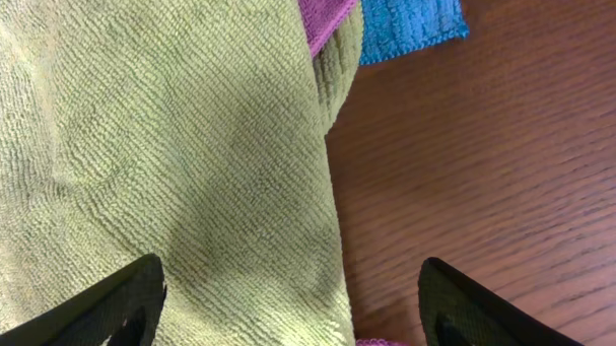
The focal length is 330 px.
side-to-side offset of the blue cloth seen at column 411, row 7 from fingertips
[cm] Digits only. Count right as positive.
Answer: +5.6
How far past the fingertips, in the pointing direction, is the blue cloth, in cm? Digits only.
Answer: 9.3
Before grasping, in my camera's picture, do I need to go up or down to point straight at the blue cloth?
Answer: up
